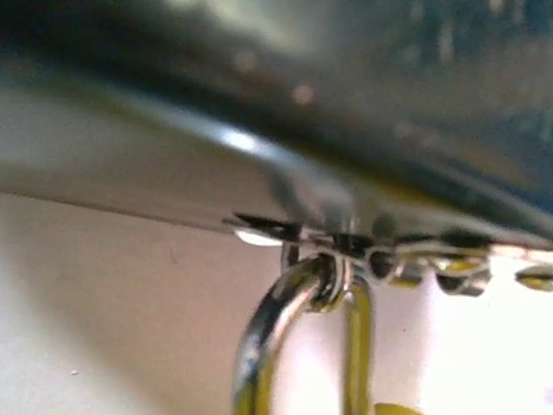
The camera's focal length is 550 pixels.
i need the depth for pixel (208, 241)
0.117 meters from the camera.

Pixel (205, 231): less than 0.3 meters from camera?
yes

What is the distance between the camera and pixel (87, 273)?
It's about 0.100 meters away.

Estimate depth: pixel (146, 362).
Around 0.108 meters.

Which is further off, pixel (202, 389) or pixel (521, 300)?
Pixel (521, 300) lies farther out.

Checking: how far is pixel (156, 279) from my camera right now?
The camera is 0.109 meters from pixel (156, 279).

